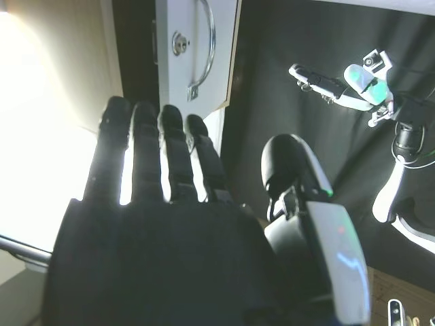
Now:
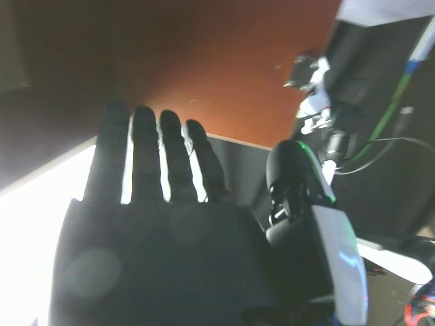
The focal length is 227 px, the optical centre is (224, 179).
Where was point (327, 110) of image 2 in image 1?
[391, 103]
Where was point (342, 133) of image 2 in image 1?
[409, 127]
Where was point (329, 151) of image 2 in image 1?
[400, 145]
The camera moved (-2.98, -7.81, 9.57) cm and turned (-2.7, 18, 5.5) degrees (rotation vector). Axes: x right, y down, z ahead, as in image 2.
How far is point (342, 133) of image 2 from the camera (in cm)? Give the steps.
Same point in image 1: (409, 127)
Lens distortion: too large to triangulate
Depth by eye ≈ 52.0 cm
